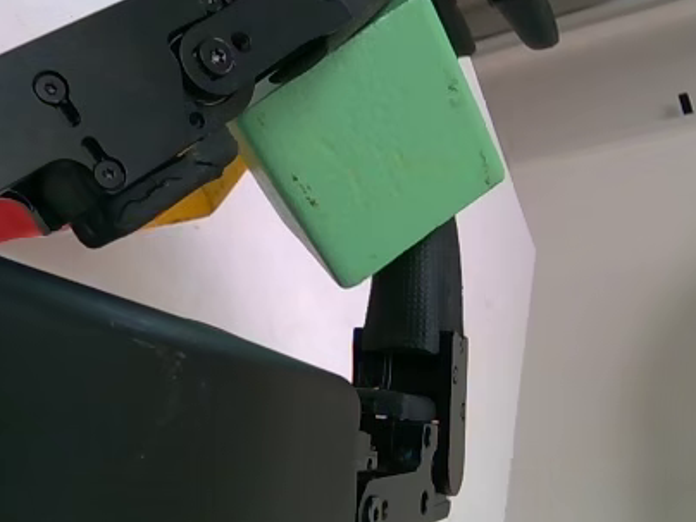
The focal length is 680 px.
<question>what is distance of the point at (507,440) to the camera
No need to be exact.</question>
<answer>71 centimeters</answer>
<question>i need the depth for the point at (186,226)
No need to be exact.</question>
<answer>31 centimeters</answer>
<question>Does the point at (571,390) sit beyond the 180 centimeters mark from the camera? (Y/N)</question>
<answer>N</answer>
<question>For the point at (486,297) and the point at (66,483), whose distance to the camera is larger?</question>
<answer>The point at (486,297)</answer>
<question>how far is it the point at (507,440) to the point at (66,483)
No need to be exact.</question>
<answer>70 centimeters</answer>
